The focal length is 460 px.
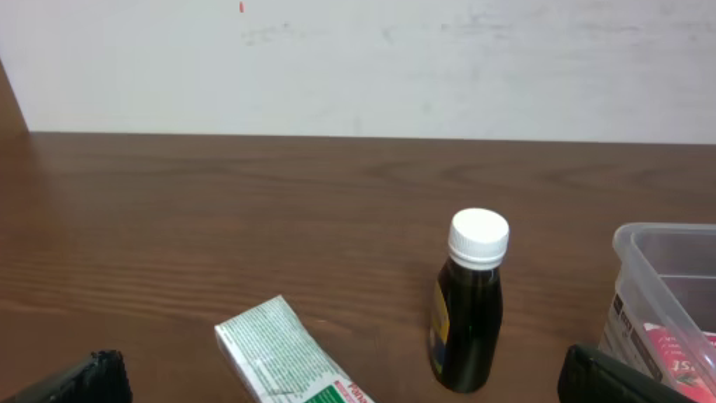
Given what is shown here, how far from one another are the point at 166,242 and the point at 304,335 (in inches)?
8.11

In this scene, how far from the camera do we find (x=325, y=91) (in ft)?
1.912

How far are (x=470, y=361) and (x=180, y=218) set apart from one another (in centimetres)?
31.3

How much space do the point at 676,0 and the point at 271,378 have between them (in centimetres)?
55.6

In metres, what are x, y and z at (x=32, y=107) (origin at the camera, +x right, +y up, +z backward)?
(-0.471, 0.137, -0.631)

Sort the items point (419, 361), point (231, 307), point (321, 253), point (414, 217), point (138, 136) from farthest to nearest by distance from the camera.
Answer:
point (138, 136) > point (414, 217) > point (321, 253) > point (231, 307) > point (419, 361)

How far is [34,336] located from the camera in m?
0.311

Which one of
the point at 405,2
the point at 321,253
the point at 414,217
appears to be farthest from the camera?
the point at 405,2

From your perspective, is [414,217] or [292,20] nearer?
[414,217]

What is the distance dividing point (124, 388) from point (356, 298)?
25.8 cm

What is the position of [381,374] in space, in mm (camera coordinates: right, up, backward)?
(15, -110, -289)

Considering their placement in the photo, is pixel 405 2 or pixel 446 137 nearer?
pixel 405 2

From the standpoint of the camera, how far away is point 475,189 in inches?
19.39

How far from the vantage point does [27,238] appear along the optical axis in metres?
0.416

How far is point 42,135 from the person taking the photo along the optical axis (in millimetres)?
642

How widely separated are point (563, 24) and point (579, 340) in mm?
366

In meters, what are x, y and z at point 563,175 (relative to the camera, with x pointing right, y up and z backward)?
(0.229, 0.029, -0.519)

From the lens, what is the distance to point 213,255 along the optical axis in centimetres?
39.4

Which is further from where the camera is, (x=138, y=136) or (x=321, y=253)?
(x=138, y=136)

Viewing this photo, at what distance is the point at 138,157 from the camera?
1.874ft

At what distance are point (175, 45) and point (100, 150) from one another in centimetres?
17.5

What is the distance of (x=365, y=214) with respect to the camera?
45.0 cm

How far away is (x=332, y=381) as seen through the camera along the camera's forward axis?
0.244m
